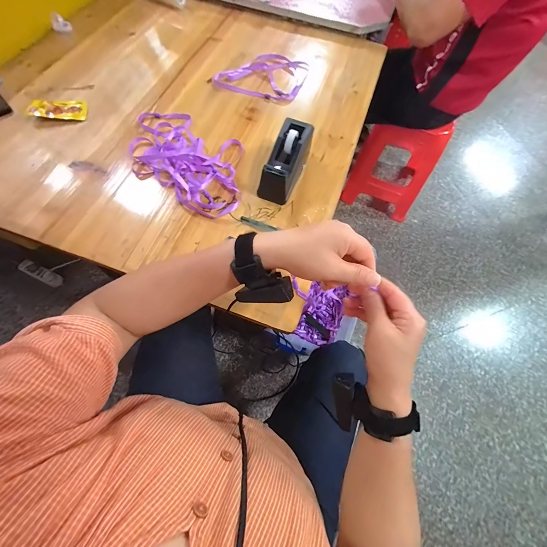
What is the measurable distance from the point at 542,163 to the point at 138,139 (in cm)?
229.1

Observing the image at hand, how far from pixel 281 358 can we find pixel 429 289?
76.7 centimetres

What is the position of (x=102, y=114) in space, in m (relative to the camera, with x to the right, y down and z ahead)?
(-0.378, -0.351, 0.588)

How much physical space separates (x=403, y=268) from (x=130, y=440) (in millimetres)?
1305

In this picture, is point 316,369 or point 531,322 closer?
point 316,369

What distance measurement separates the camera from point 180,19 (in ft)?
2.455

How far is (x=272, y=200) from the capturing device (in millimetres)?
496

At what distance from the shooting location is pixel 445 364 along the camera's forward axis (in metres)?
1.124

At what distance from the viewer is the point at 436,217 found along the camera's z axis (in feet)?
4.743

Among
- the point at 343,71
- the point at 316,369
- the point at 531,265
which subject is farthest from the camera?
the point at 531,265

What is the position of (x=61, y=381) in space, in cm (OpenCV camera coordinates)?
(-19.2, 9.7, 24.0)

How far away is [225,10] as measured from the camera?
770 millimetres

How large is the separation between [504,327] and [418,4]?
127.1cm

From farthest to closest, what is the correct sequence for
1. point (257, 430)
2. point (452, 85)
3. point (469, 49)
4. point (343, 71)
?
point (452, 85), point (469, 49), point (343, 71), point (257, 430)

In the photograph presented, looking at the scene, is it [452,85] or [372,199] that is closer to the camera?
[452,85]

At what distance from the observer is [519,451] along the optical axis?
3.314 ft

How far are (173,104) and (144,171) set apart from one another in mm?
210

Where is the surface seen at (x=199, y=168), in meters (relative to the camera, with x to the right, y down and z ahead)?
(-0.145, -0.204, 0.517)

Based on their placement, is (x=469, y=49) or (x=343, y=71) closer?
(x=343, y=71)

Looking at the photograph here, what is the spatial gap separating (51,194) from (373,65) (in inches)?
32.79

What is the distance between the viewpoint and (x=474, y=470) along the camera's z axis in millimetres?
978

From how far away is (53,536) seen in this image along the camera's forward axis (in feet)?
0.538

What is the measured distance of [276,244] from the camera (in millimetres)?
287
